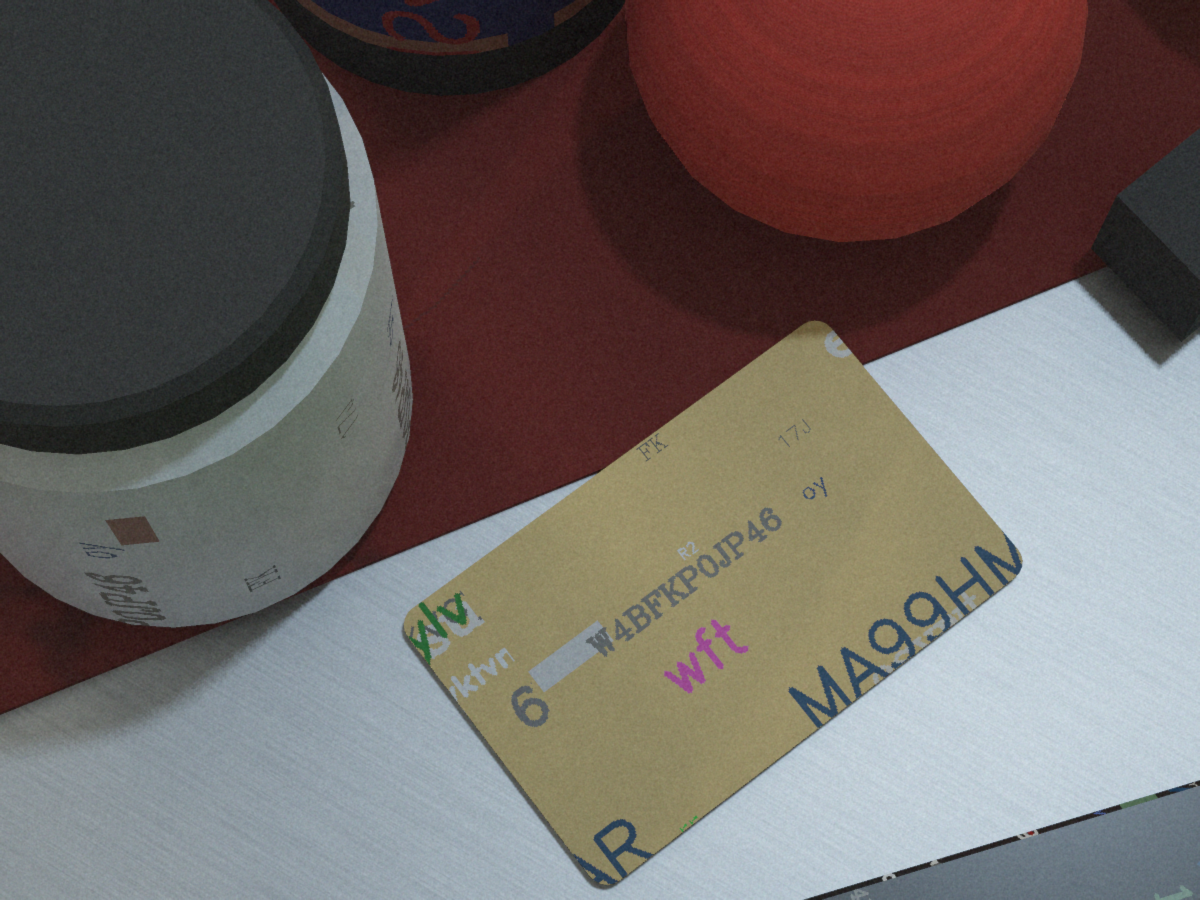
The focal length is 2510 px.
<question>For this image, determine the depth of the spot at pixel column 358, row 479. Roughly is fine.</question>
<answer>37cm</answer>
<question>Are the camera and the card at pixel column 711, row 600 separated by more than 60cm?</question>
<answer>no</answer>
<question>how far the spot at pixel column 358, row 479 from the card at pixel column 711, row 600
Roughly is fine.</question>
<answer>6cm</answer>
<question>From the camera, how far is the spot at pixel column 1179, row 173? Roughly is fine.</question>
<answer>40cm</answer>
